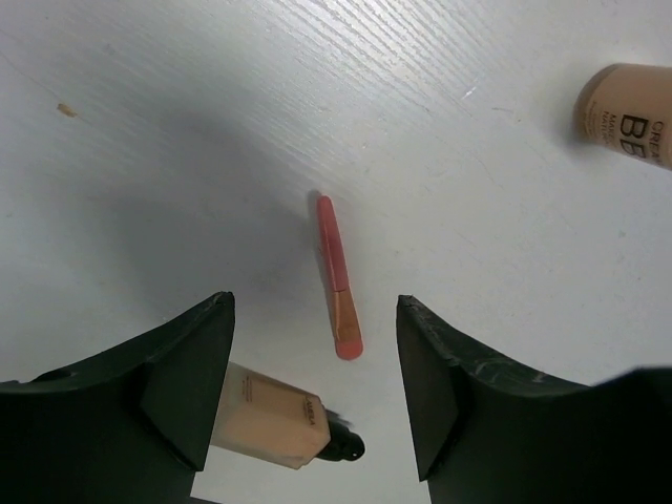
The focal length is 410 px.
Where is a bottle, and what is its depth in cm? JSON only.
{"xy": [269, 420], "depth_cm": 22.0}
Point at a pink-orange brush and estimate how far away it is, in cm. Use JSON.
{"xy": [343, 314], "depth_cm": 22.1}
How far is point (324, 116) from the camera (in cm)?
17.6
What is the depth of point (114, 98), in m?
0.160
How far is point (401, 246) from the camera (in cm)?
21.4
